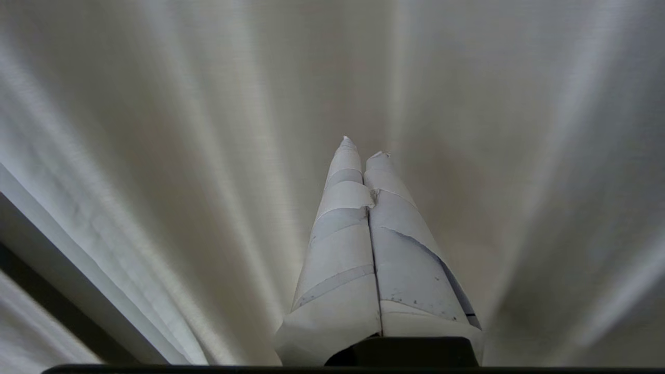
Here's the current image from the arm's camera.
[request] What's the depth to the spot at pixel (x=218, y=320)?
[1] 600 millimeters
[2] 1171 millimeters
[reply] 1
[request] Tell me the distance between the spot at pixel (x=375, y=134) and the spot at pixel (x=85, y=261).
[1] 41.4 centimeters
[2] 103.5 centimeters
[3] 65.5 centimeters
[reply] 1
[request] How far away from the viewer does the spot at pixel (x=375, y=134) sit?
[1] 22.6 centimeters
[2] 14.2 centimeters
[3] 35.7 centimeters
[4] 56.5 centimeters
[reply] 3
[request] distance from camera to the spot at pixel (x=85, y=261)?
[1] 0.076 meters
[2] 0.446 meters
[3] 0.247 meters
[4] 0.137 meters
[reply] 2
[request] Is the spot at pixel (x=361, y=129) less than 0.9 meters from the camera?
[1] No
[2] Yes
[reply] 2
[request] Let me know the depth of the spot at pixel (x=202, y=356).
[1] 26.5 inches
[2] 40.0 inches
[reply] 1
